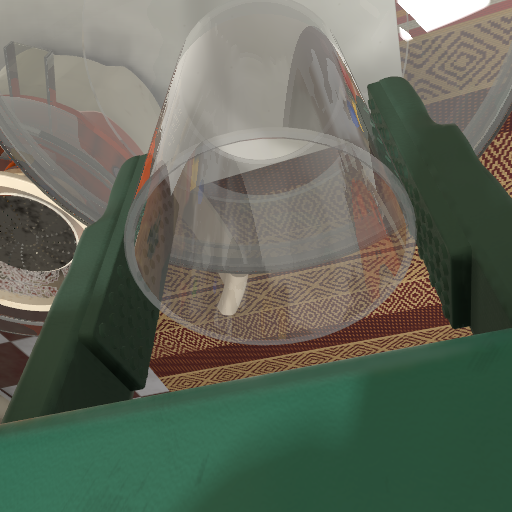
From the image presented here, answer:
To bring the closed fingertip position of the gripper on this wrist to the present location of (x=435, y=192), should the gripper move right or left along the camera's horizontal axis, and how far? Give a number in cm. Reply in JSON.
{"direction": "right", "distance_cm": 3.2}

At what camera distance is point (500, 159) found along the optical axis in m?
0.939

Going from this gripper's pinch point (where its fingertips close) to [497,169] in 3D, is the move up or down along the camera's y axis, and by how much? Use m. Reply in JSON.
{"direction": "up", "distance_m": 0.151}

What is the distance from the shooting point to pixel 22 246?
32.8 centimetres

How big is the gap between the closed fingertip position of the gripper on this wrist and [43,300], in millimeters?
281

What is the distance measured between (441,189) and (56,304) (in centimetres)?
8.2

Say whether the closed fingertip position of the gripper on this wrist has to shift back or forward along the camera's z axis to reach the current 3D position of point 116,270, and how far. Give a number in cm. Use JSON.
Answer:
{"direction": "back", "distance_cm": 4.2}

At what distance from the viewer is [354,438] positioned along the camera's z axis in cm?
4.3

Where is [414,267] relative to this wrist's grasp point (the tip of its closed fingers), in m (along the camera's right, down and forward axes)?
(0.416, 0.068, 1.017)

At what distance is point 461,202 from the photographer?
0.254 ft

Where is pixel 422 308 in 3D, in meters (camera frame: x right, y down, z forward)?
(0.483, 0.152, 1.274)

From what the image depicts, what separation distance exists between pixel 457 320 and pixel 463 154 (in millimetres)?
33

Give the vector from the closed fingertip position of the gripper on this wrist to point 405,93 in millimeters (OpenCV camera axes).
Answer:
(36, -4, -30)

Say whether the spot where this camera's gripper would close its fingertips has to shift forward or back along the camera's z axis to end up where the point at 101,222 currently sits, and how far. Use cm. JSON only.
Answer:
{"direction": "back", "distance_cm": 2.9}

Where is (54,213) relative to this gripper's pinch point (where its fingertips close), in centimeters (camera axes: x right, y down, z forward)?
(-14.4, 0.7, 16.6)

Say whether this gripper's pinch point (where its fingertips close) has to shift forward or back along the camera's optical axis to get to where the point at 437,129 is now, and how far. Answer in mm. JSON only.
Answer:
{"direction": "back", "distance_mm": 46}

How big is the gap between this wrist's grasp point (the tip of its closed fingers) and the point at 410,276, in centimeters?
112.3

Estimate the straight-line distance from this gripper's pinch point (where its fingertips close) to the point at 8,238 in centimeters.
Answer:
26.0

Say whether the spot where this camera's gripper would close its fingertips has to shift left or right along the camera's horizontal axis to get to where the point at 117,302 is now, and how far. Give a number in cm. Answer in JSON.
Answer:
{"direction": "left", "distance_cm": 3.2}
